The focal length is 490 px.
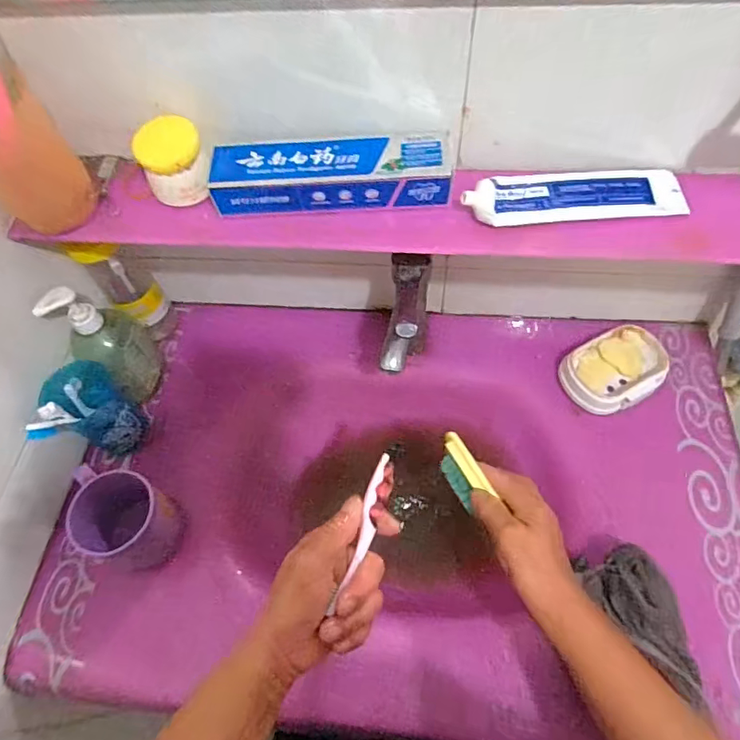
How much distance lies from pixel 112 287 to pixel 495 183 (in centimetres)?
49.4

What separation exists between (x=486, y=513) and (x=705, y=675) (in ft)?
0.98

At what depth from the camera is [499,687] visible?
490mm

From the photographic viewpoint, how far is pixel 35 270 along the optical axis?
51.1 centimetres

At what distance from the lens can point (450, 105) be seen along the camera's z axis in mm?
431

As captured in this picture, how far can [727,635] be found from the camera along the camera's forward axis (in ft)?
1.63

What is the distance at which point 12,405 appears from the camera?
0.50m

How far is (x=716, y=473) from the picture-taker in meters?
0.57

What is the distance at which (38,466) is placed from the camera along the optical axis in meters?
0.53

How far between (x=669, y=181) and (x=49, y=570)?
2.476ft

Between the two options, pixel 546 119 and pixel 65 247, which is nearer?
pixel 546 119

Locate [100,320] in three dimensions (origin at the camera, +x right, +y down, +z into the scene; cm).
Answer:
(-30.4, -5.6, 55.8)

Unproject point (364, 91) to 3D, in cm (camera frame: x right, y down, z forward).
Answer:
(-0.5, -24.4, 43.3)

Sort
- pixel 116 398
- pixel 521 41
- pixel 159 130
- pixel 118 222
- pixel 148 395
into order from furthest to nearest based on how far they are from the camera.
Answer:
1. pixel 148 395
2. pixel 116 398
3. pixel 118 222
4. pixel 159 130
5. pixel 521 41

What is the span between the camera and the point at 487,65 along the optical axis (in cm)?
40.5

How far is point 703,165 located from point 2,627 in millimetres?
818

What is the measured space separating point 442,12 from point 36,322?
482mm

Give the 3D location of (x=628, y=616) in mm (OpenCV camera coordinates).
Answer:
(239, 228, 457)

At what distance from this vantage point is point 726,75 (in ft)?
1.29

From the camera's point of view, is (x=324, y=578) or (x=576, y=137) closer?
(x=324, y=578)

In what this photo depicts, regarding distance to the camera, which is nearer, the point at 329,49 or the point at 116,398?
the point at 329,49

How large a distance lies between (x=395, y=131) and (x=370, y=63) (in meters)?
0.06

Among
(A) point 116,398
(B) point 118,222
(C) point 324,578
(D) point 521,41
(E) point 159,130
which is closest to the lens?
(C) point 324,578
